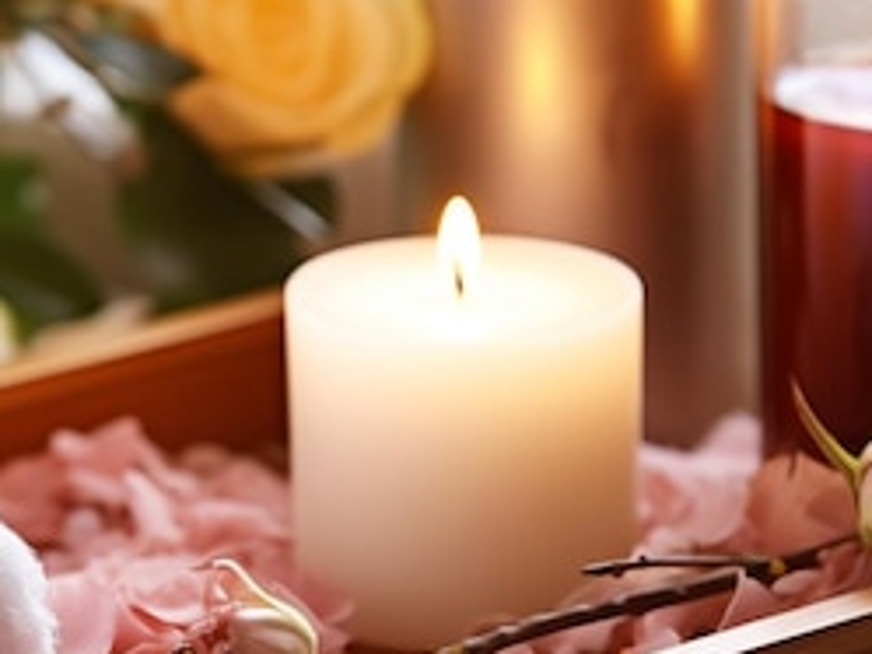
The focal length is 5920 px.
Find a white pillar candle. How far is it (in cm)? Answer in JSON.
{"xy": [460, 428], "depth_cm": 116.7}
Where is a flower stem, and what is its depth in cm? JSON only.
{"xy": [513, 634], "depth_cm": 110.3}
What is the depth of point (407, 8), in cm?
133.1
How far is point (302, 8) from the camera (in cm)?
135.7
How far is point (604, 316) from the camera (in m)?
1.175
